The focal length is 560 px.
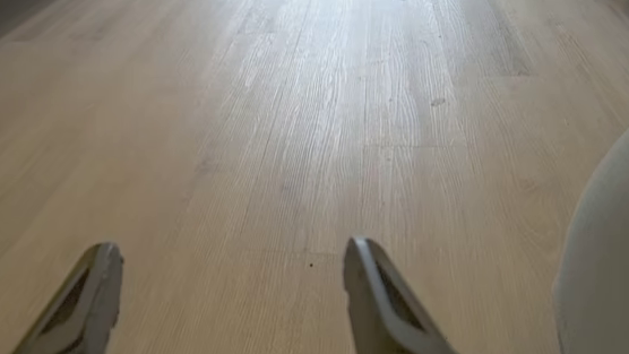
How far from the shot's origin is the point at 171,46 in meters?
1.521

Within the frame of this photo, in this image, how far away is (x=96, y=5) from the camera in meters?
1.897

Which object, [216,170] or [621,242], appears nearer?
[621,242]

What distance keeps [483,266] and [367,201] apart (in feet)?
0.674

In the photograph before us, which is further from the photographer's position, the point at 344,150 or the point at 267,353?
the point at 344,150

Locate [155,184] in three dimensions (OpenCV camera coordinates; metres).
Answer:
(-0.287, 0.015, 0.980)

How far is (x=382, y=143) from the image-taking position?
107.2 cm

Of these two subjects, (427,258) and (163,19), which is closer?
(427,258)

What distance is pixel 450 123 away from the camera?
3.664 ft

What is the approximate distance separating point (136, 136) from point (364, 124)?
0.469 meters

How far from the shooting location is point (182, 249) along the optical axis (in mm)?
840

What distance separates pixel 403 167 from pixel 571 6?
2.965 ft

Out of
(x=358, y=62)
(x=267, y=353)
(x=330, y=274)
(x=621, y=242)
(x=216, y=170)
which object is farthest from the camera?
(x=358, y=62)

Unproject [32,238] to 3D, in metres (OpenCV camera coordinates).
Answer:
(-0.466, 0.103, 0.868)

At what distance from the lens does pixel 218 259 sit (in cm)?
82.2

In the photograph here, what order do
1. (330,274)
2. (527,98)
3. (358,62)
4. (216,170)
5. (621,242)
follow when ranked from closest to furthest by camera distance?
(621,242) → (330,274) → (216,170) → (527,98) → (358,62)

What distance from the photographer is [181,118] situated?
1179 mm

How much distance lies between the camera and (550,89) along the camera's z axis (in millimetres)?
1205

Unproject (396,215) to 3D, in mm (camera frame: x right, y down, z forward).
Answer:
(123, 60, 895)

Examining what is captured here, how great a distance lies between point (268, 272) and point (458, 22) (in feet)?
3.375

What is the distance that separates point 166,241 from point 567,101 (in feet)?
2.702

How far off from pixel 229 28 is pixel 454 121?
785 millimetres

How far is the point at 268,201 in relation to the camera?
0.933 meters
